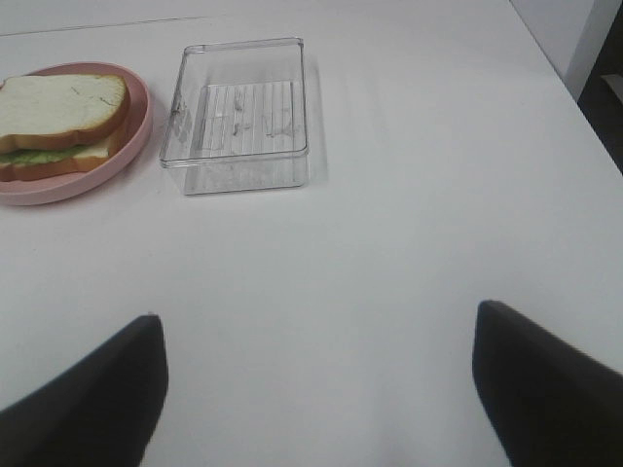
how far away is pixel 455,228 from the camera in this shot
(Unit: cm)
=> 42.1 centimeters.
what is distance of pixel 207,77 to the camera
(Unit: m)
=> 0.570 meters.
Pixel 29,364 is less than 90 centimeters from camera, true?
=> Yes.
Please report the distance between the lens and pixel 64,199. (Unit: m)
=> 0.472 meters.
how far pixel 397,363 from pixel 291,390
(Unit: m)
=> 0.077 meters.
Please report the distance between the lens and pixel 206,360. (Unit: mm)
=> 358 millimeters.
